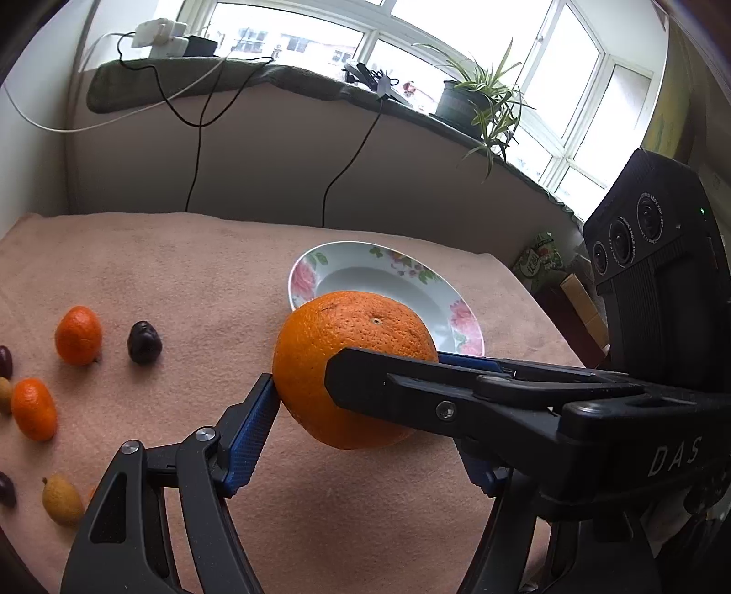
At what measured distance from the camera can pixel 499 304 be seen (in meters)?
0.372

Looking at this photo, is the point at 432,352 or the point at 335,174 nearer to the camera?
the point at 432,352

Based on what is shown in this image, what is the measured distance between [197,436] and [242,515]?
0.075 meters

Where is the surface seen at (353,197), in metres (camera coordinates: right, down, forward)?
(-0.011, -0.188, 0.473)

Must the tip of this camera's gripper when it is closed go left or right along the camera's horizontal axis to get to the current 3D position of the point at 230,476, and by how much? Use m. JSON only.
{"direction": "left", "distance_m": 0.036}

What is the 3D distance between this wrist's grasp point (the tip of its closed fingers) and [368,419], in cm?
4.1

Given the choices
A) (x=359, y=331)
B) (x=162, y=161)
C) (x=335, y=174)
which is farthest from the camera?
(x=335, y=174)

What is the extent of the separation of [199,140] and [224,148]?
4.2 centimetres

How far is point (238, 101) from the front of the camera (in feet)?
0.960

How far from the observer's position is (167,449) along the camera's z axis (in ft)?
0.215

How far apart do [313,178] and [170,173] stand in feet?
0.768

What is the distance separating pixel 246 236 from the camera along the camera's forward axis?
27.7cm

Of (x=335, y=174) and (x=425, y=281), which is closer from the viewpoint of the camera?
(x=425, y=281)

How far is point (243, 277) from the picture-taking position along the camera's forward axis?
0.233m

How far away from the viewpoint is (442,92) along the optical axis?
1.615 feet

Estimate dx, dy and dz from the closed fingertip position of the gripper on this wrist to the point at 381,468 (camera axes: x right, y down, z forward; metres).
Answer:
(0.014, 0.066, 0.021)

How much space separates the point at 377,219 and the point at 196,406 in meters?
0.465

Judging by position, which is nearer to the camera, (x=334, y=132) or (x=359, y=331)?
(x=359, y=331)

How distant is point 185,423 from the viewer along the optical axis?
0.129 m

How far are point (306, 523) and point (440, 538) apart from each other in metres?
0.083

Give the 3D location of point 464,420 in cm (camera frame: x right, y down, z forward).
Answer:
(2.5, 2.8, 6.0)

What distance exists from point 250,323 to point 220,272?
6.5 centimetres

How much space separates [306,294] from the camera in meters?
0.214

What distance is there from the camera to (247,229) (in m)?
0.288

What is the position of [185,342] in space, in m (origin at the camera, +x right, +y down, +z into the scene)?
(-0.121, 0.027, 0.167)

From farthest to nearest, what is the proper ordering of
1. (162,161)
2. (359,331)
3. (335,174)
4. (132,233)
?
(335,174)
(162,161)
(132,233)
(359,331)

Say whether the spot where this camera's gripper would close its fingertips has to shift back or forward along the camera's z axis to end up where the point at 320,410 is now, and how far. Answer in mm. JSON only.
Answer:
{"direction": "back", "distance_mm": 40}
